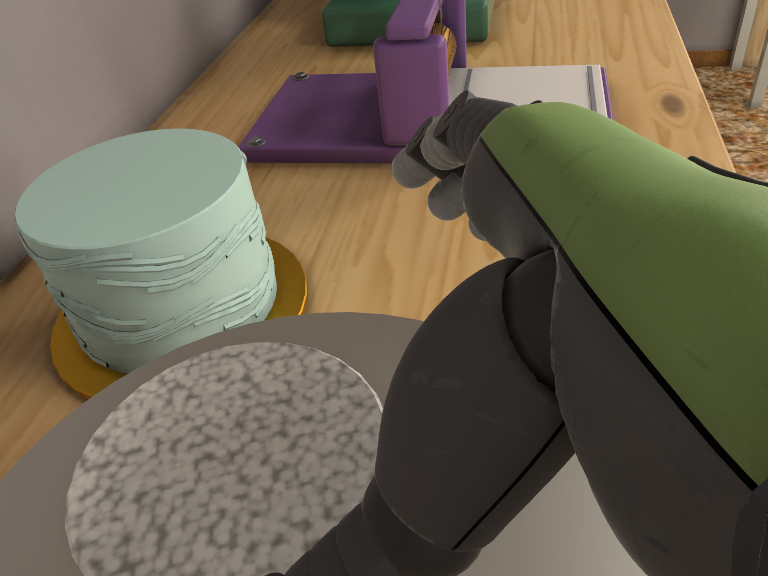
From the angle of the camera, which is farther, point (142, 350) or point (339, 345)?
point (142, 350)

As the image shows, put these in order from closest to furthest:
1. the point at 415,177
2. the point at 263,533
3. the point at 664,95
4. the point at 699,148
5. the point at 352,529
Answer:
the point at 352,529 < the point at 263,533 < the point at 415,177 < the point at 699,148 < the point at 664,95

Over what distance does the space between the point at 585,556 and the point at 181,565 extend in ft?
0.484

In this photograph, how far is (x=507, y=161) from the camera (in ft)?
0.378

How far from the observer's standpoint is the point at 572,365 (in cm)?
7.6

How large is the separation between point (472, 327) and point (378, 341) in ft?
0.824

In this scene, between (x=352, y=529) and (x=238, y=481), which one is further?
(x=238, y=481)

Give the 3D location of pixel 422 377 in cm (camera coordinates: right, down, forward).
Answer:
(0.6, 1.3, 9.7)

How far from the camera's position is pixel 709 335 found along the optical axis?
63 mm

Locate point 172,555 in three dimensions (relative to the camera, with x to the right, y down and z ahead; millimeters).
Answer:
(-58, 73, 179)

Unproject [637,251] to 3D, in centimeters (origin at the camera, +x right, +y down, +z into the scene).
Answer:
(2.9, -0.4, 7.4)

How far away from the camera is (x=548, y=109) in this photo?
124 millimetres

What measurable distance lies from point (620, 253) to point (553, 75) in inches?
28.67

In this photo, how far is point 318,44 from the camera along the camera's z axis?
1.000m

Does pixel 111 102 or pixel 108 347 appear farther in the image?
pixel 111 102

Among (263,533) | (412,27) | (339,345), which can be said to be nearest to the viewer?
(263,533)

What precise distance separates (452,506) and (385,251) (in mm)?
486

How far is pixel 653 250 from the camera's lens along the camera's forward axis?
0.073m

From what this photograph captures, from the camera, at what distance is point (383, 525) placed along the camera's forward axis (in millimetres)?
110

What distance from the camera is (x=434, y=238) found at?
589mm

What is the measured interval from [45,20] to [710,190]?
0.732 m

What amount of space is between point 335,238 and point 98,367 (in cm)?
22.8

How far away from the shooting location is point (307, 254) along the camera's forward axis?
0.590 metres
